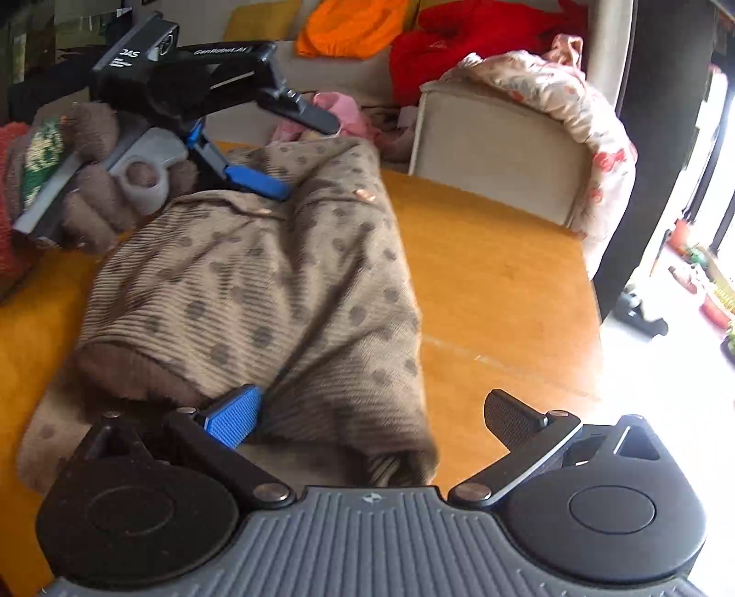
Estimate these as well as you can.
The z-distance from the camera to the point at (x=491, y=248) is 304 mm.
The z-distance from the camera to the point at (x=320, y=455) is 138 mm.
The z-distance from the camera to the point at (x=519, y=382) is 191 mm.
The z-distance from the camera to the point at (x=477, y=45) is 614 mm.
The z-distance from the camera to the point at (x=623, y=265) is 862 mm.
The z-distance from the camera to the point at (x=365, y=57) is 886 mm.
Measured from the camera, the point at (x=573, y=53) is 452 mm away.
